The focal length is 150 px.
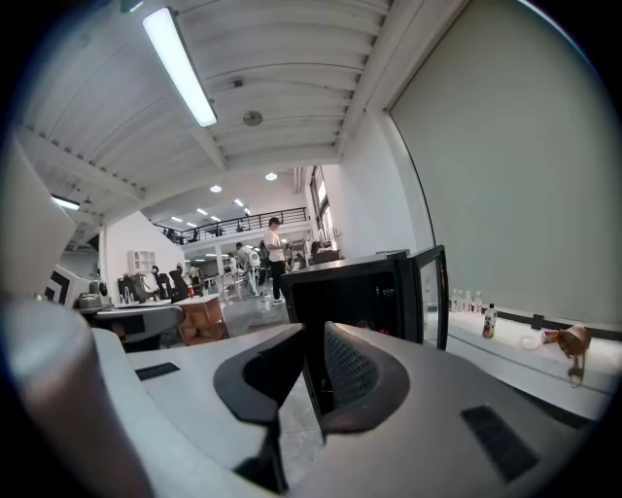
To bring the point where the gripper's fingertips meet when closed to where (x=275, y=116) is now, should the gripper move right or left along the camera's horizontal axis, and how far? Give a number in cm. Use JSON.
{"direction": "left", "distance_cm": 50.3}

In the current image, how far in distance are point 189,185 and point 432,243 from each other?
3.706 m

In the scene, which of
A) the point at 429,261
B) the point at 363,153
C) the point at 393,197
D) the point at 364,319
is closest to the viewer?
the point at 429,261

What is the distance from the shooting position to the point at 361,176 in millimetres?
1969

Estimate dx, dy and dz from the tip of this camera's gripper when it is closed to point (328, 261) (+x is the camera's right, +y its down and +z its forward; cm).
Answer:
(29.0, 14.0, 260.4)

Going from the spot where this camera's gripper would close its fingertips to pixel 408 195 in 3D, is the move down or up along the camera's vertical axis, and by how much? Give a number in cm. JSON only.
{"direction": "up", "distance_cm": 57.8}

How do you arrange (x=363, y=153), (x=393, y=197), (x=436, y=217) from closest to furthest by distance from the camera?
1. (x=436, y=217)
2. (x=393, y=197)
3. (x=363, y=153)

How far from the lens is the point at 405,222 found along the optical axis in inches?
50.86

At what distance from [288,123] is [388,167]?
1570mm

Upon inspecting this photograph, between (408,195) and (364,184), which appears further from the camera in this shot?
(364,184)

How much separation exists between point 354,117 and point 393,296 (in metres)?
2.326

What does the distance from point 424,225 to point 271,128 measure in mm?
2376

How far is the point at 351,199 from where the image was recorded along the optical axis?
2.456 m

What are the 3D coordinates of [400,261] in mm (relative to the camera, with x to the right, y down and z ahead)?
(229, 27, 349)

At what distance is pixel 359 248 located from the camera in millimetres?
2505

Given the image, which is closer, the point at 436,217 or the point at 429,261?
the point at 429,261

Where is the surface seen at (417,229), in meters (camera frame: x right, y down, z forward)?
(0.975, -0.202, 1.197)

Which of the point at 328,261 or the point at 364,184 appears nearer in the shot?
the point at 364,184

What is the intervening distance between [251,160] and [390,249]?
258.3 centimetres

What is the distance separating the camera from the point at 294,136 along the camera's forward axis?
2.053 meters

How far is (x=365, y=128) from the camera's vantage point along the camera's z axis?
1535 millimetres

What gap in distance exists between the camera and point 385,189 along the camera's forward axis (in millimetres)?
1507

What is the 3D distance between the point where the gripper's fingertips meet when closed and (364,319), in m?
0.739

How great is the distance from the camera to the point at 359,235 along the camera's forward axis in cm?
240.7

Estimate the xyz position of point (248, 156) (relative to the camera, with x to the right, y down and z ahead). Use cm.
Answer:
(-113.0, -166.2, 220.4)

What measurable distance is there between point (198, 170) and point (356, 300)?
125.18 inches

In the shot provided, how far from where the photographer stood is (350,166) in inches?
87.16
